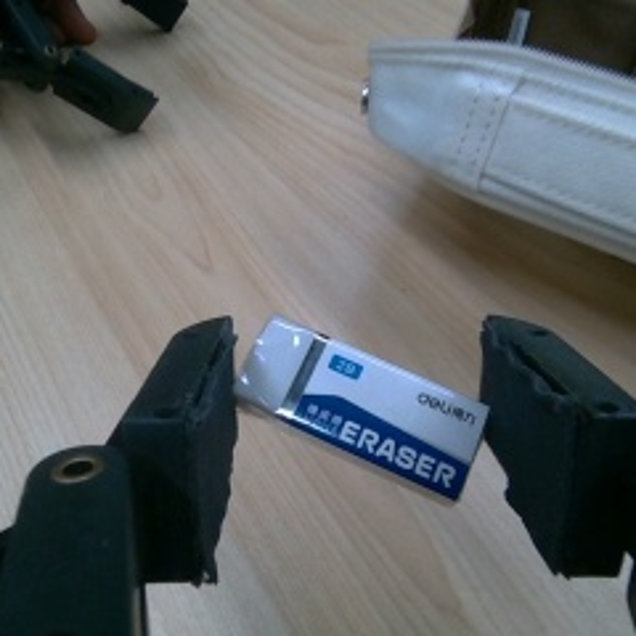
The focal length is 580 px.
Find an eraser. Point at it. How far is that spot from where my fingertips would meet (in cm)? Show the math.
Where the fingertips would meet: at (356, 362), depth: about 11.2 cm
Eraser: at (388, 417), depth: about 9.7 cm
Ahead = object depth - fingertip depth = 9.7 - 11.2 = -1.5 cm
Right of the fingertips: about 0.4 cm
Down from the fingertips: about 0.8 cm
Total distance = sqrt(ahead^2 + right^2 + down^2) = sqrt((-1.5)^2 + 0.4^2 + 0.8^2) = 1.7 cm
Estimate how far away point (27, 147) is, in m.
0.270
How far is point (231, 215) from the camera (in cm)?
23.7
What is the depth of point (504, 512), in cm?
16.3
